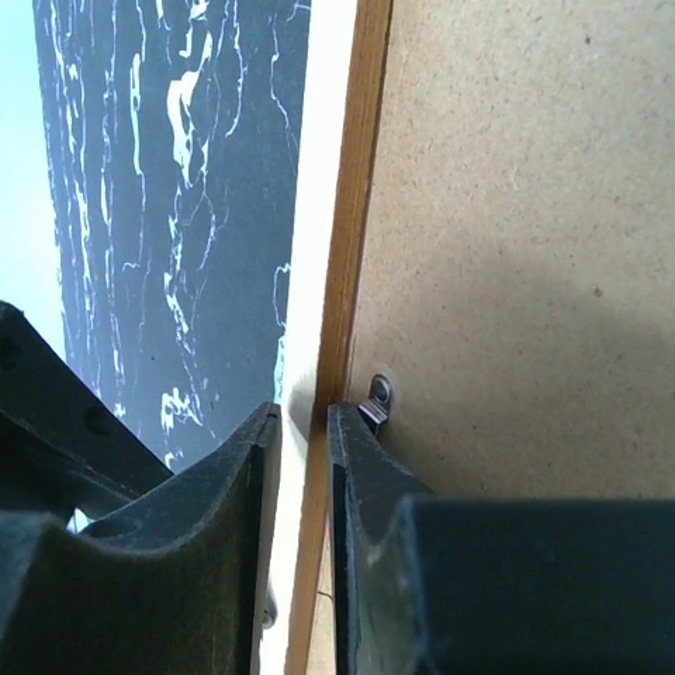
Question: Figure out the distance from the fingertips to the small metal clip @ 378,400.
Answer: 2.2 centimetres

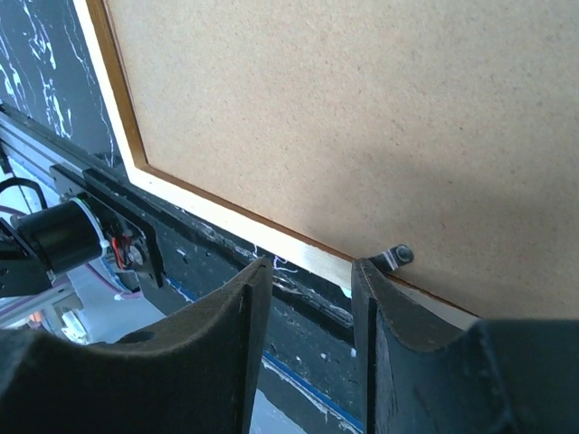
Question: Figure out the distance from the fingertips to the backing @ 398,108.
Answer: 6.6 centimetres

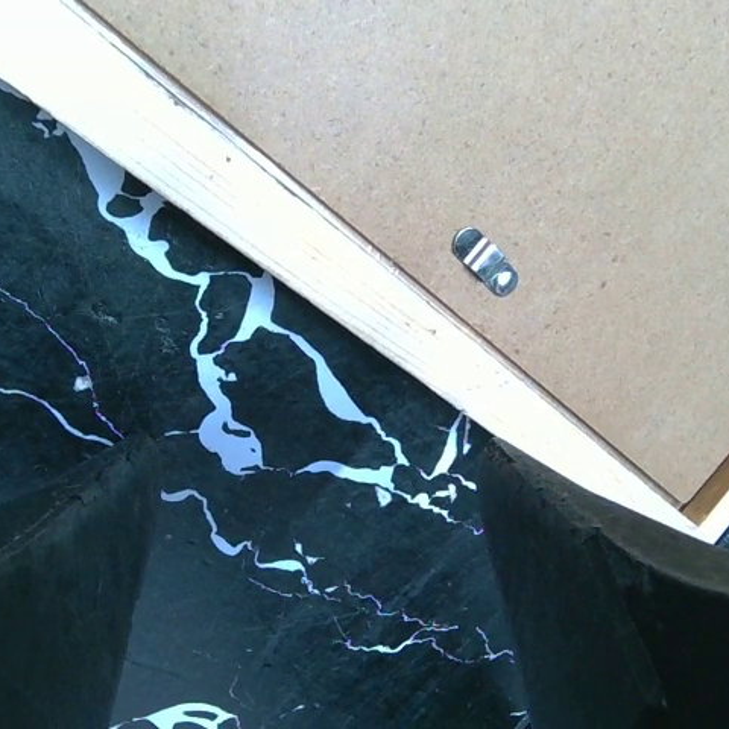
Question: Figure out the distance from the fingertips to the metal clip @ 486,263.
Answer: 5.9 centimetres

